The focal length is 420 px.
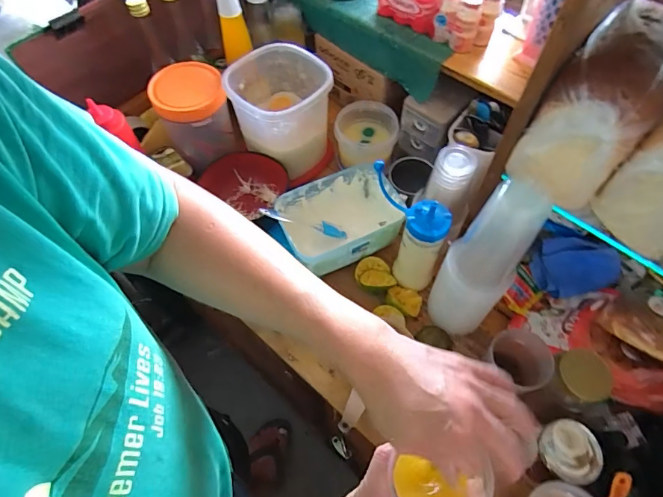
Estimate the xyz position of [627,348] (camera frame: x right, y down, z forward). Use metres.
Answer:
(0.415, 0.140, 0.584)

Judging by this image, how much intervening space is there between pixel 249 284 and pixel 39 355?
16.2 centimetres

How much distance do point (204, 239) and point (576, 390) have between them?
0.465 m

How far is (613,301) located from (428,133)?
40.1 cm

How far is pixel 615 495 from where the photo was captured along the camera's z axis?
1.611 feet

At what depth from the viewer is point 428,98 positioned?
74.7 centimetres

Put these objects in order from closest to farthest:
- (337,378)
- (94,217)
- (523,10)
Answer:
(94,217) < (337,378) < (523,10)

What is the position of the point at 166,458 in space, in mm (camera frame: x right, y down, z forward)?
(-123, 158, 315)

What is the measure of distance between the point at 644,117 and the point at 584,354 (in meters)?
0.292

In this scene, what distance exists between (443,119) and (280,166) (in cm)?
30.2

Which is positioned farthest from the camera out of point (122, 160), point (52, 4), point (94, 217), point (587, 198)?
point (52, 4)

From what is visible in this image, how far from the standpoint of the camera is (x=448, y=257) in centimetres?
58.6

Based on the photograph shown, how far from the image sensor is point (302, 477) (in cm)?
133.6

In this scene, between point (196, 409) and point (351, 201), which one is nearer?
point (196, 409)

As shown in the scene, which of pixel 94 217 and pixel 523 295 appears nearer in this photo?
pixel 94 217

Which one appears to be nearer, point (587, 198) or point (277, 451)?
point (587, 198)

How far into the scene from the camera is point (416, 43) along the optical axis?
2.330 feet

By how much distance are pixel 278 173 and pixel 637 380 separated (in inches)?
25.07

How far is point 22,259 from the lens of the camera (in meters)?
0.229

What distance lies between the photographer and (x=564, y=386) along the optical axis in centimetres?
51.5

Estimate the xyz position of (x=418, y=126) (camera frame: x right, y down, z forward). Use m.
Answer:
(0.158, -0.221, 0.763)

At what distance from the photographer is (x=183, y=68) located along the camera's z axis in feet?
2.481

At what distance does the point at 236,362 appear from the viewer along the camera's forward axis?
1.579 meters
